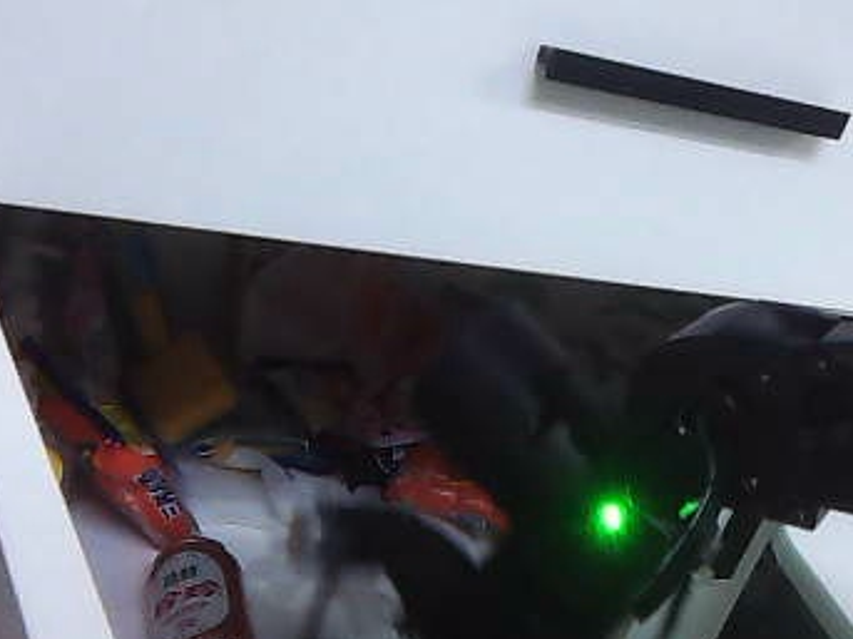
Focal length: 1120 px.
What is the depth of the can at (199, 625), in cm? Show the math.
Physical size: about 6.4 cm
Endpoints: (150, 631), (249, 620)
Apparent size = sqrt((249 - 150)^2 + (631 - 620)^2) = 100 px
Distance = focal length * physical size / apparent size = 1120 * 6.4 / 100 = 71.7 cm
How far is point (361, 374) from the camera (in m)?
1.070
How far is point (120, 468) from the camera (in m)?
0.743
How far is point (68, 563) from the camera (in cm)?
27.7
